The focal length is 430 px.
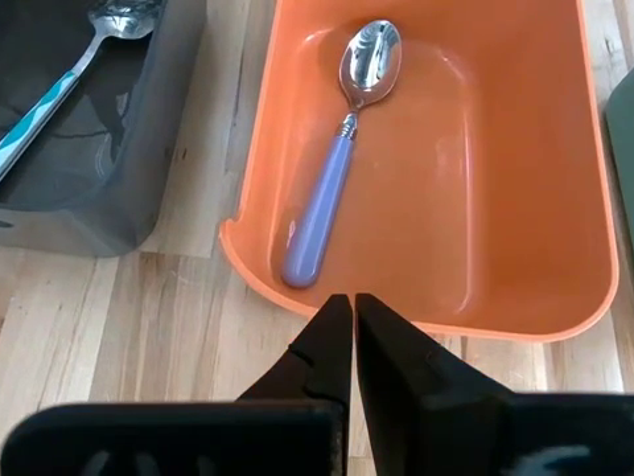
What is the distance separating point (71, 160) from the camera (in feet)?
0.728

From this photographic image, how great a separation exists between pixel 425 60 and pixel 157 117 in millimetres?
173

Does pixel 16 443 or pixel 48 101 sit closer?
pixel 16 443

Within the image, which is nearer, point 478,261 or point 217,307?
point 217,307

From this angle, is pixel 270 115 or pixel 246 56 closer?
pixel 270 115

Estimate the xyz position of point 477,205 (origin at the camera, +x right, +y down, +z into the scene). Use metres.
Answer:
(0.090, -0.018, 0.242)

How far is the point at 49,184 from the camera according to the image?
0.216m

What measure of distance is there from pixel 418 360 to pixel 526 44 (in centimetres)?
22.5

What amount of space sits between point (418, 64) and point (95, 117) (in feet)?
0.634

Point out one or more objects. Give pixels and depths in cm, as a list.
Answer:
- lavender-handled spoon [332, 184]: 22.8 cm
- teal-handled spoon [25, 128]: 21.2 cm

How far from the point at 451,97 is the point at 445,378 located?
0.239 meters

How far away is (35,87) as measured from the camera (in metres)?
0.231

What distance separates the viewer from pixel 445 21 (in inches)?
10.12

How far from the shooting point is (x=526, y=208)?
8.20 inches

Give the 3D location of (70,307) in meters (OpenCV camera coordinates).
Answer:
(-0.116, 0.033, 0.199)

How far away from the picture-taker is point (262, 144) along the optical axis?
7.67 inches

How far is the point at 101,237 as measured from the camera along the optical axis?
0.586 feet

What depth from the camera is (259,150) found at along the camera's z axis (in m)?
0.190
